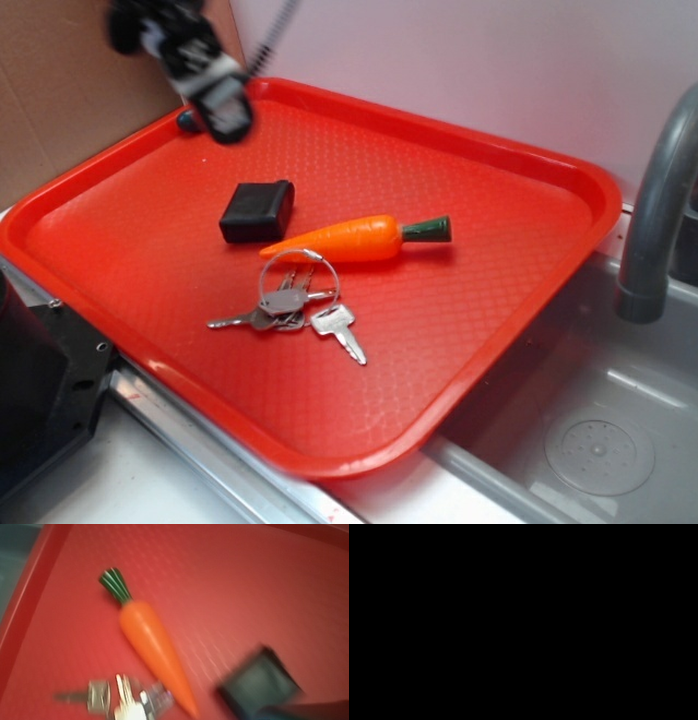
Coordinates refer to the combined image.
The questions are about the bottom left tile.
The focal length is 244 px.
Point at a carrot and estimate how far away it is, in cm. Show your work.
Position in the image: (154, 646)
Edge pixels: (105, 571), (197, 710)
Size in pixels = sqrt((197 - 105)^2 + (710 - 571)^2) = 167 px
True size: about 13.6 cm
Distance = focal length * true size / size in pixels = 244 * 13.6 / 167 = 19.9 cm
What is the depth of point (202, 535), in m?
0.22
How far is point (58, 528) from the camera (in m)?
0.22
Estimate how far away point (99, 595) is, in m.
0.21
